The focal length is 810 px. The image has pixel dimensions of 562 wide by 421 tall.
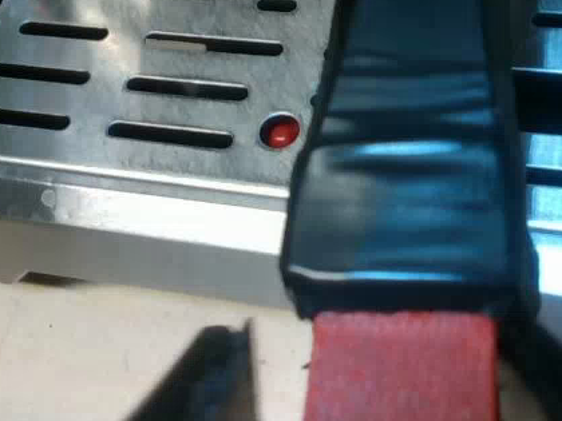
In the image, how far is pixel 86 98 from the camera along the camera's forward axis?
23.8cm

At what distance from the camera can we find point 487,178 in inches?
3.40

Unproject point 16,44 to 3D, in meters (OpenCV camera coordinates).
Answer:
(-0.079, -0.050, 0.254)

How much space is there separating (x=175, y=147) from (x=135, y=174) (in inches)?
0.50

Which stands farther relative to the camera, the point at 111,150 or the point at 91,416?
the point at 91,416

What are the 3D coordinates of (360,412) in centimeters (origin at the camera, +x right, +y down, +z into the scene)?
(0.9, 2.2, 9.0)

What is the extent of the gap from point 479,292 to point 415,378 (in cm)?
1.2

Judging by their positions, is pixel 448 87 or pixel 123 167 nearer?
pixel 448 87

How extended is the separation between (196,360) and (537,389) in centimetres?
4.8

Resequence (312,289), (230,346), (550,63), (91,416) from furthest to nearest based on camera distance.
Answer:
(91,416)
(550,63)
(230,346)
(312,289)

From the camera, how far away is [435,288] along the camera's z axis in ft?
0.287

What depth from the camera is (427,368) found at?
0.297 feet

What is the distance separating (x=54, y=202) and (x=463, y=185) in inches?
6.40

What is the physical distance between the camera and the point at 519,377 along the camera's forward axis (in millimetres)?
95

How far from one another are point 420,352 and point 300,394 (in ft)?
0.511

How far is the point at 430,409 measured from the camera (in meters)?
0.089

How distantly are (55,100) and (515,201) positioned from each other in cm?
18.1

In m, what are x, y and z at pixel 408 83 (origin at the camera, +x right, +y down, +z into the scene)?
(0.015, -0.015, 0.095)

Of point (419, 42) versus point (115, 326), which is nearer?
point (419, 42)

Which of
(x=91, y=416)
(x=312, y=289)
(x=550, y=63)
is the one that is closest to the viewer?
(x=312, y=289)

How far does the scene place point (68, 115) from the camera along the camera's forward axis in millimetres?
237

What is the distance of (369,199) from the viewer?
0.088 metres

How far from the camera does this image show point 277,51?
0.765 feet
